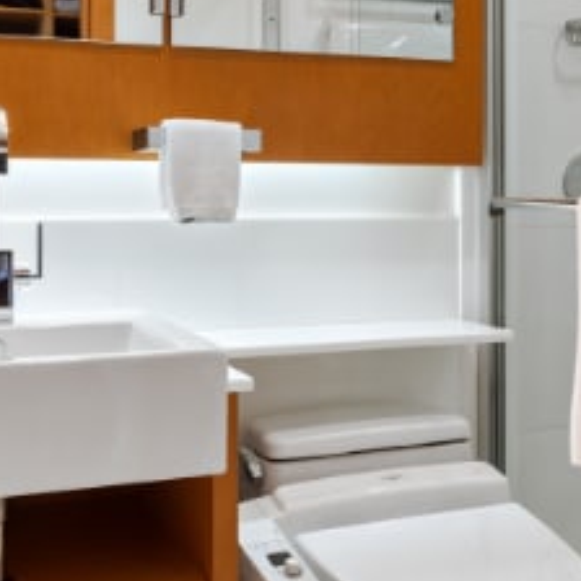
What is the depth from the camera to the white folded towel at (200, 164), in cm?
169.9
